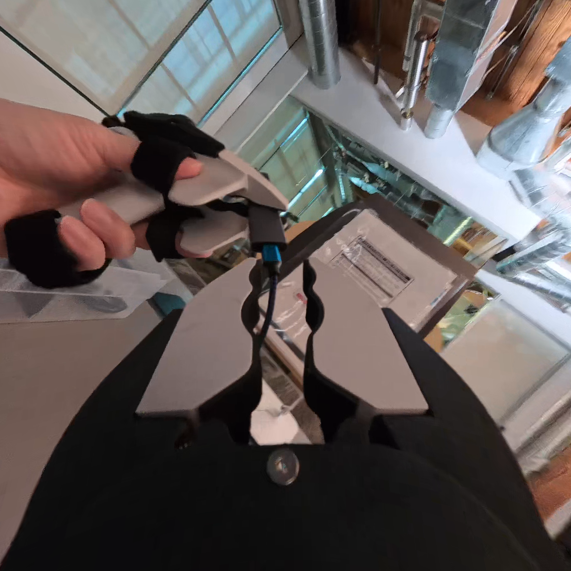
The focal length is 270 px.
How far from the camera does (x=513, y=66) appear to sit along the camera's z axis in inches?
89.82

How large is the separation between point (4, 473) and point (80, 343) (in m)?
0.16

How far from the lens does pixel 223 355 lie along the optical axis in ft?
0.26

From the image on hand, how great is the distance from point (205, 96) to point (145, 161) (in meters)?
3.58

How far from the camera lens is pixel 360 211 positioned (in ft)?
1.76

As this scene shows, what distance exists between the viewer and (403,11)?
257.3cm

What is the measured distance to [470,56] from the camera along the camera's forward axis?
175.4 centimetres

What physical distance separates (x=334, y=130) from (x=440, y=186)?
1897mm

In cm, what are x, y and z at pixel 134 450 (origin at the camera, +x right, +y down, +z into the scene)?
(-3.1, 3.4, 5.8)

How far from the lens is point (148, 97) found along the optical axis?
2.58 meters

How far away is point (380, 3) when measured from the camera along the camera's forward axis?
7.129ft

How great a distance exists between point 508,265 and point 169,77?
155.46 inches

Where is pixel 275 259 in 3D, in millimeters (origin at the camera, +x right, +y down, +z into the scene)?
(-6, -16, 154)

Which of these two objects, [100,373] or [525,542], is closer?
[525,542]

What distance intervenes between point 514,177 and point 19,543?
3.19 metres

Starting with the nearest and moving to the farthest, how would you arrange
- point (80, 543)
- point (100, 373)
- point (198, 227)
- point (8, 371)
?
point (80, 543)
point (198, 227)
point (8, 371)
point (100, 373)

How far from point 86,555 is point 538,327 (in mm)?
4547

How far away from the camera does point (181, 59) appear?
254.5cm

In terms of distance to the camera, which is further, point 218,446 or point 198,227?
point 198,227

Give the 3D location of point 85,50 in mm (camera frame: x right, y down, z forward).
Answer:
(-1562, -1845, 2058)

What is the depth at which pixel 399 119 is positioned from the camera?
2813 mm

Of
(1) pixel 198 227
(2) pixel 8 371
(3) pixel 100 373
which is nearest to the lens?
(1) pixel 198 227
